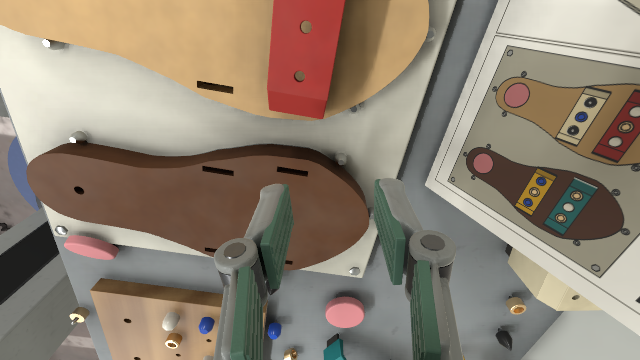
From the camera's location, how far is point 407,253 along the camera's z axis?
0.112 meters

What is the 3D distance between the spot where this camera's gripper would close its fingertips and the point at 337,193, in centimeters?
6.9

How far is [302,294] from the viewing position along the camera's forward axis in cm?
30.3

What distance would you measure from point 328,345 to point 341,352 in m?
0.027

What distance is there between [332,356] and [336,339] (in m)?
0.017

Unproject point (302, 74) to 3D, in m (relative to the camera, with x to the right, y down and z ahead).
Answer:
(-0.010, -0.060, 0.165)

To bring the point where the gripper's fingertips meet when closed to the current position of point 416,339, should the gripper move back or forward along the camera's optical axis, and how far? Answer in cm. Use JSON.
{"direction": "back", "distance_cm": 5.5}

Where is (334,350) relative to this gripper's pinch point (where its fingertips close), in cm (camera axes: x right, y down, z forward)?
(1.0, 17.0, 18.4)

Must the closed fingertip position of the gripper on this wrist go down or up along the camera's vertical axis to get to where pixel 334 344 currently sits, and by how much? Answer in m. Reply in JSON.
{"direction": "down", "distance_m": 0.166}

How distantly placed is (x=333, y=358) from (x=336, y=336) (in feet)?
0.074

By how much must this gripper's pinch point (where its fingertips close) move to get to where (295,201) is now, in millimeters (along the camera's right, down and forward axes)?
(-24, -2, 73)

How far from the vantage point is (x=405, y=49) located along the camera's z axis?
0.157 metres

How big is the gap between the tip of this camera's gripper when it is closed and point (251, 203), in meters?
0.093

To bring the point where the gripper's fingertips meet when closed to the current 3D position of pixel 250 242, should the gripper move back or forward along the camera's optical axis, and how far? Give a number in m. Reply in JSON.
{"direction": "back", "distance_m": 0.030}

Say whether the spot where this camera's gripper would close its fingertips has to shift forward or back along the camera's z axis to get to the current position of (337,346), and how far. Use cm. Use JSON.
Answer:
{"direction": "forward", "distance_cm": 18.3}

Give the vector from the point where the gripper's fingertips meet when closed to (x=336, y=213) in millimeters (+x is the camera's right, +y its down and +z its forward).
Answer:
(6, 7, 77)

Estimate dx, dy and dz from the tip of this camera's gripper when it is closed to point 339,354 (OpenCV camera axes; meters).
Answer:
(0.015, 0.169, 0.175)

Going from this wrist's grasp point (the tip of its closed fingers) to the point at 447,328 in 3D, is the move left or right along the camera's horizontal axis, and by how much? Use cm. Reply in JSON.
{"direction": "right", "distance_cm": 2.6}

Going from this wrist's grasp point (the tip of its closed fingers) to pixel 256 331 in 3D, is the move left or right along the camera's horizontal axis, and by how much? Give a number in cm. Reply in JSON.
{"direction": "left", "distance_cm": 2.5}

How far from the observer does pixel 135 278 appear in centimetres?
29.7
